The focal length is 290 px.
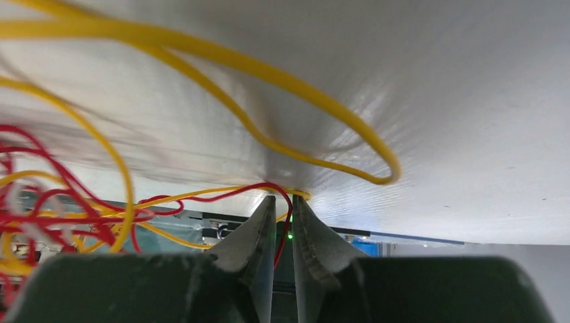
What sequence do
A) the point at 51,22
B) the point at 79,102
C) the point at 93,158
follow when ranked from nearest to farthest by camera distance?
the point at 51,22 → the point at 79,102 → the point at 93,158

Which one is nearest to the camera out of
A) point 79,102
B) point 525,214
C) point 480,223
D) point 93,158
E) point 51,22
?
point 51,22

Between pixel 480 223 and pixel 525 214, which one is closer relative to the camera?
pixel 525 214

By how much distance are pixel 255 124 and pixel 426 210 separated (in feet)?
0.45

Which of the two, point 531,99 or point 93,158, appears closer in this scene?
point 531,99

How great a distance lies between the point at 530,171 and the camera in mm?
84

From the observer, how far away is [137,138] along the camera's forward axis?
0.300 feet

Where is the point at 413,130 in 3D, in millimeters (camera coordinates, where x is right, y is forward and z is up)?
(29, 65, 8)

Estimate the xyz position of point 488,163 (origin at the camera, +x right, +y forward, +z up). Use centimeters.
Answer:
(5.7, 8.1, 0.0)

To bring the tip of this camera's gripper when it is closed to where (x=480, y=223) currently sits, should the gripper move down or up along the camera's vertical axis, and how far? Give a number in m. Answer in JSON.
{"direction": "down", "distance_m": 0.023}

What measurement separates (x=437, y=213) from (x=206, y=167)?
138mm

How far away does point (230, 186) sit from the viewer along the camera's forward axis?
152 mm

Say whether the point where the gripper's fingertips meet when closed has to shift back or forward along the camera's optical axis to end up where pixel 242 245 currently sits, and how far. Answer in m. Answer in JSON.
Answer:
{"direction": "back", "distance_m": 0.068}

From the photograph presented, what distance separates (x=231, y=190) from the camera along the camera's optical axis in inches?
6.23

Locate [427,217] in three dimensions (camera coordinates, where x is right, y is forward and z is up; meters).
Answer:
(0.093, 0.190, -0.035)

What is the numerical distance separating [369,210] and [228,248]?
127mm

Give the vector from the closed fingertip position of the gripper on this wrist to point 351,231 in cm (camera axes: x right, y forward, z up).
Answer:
(8.0, 19.6, -6.3)

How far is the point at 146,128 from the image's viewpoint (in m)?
0.08

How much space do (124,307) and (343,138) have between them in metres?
0.06

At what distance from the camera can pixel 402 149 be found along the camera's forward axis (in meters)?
0.08

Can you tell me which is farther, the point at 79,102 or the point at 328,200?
the point at 328,200

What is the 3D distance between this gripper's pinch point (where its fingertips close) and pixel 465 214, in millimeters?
108

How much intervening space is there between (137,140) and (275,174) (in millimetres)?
52

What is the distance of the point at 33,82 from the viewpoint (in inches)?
2.42

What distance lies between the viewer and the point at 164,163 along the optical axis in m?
0.12

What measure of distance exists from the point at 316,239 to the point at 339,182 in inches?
1.65

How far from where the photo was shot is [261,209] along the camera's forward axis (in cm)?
11.6
